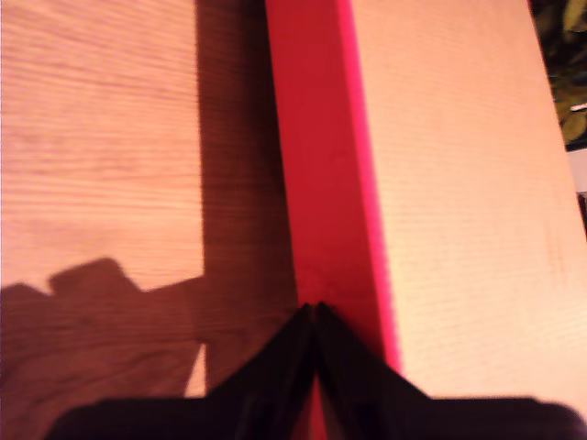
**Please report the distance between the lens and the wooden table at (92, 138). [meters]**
0.139 m

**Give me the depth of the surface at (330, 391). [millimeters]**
102 mm

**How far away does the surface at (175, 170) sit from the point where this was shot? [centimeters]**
16.8 cm

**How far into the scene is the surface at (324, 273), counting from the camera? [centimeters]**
13.2 cm

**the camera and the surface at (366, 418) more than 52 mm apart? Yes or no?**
yes

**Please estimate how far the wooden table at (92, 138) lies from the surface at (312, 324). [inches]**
3.8 in

